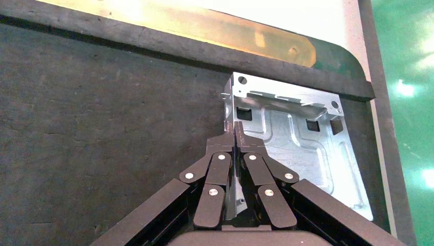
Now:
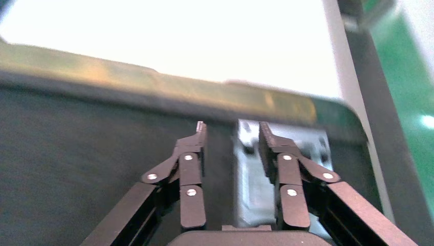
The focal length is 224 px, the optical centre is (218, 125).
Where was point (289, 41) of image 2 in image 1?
out of view
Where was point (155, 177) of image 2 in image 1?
on the gripper
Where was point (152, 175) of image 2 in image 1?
on the gripper
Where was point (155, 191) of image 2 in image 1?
on the gripper
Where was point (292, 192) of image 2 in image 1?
on the gripper
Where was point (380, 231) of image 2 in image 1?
on the gripper
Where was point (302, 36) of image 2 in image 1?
out of view
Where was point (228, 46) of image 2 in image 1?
out of view
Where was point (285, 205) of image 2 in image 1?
on the gripper
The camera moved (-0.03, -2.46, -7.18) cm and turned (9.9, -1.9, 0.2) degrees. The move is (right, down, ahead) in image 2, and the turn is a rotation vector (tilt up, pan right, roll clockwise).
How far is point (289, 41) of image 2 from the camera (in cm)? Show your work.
Match in image 1: out of view, so can't triangulate
Depth ≈ 48.7 cm
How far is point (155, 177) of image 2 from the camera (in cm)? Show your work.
Match in image 1: it moves with the camera, so can't triangulate
Depth ≈ 9.2 cm
